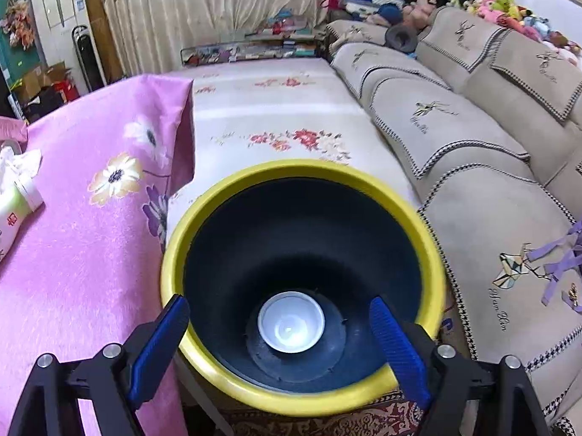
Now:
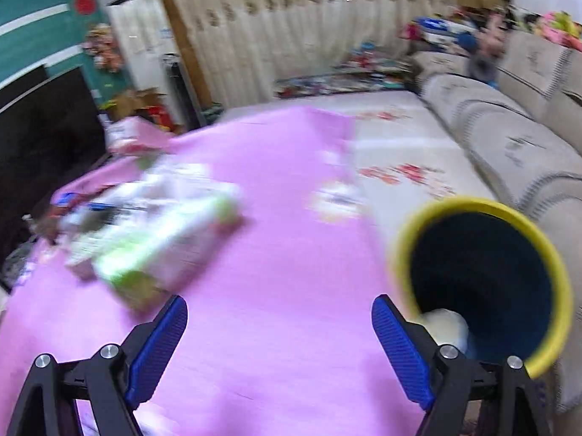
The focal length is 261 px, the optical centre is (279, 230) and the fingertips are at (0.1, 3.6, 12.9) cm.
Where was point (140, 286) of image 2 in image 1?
out of view
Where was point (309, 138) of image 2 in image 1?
[125, 110]
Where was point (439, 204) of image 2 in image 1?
[252, 168]
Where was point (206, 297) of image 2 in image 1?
[0, 287]
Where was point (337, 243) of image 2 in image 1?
[96, 227]
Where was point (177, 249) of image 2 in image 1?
out of view
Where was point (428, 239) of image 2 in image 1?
[237, 211]
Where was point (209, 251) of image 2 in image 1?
[11, 241]
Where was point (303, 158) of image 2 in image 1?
[108, 134]
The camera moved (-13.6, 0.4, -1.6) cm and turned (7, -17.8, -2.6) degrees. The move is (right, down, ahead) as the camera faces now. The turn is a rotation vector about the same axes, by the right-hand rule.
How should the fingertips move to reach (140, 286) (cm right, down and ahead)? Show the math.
Match in image 1: out of view, so can't triangulate
Depth by eye ≈ 17.9 cm
Right of the camera ≈ -10.8 cm
Down from the camera ≈ 4.4 cm
From the fingertips = (right, down, depth) − fingertips = (-10.8, 4.4, 17.9) − (0.1, 3.6, 12.9) = (-10.9, 0.8, 5.0) cm
Would closing now pinch that exact spot? no
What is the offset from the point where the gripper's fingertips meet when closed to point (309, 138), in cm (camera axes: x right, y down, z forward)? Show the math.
Match in image 1: (125, 110)
Lens distortion: too large to triangulate
Depth by eye ≈ 33.8 cm
Right of the camera ≈ 4.1 cm
Down from the camera ≈ -12.5 cm
From the fingertips = (right, down, depth) − fingertips = (4.1, -12.5, 33.8) − (0.1, 3.6, 12.9) = (4.0, -16.1, 20.9) cm
Would closing now pinch that exact spot? no
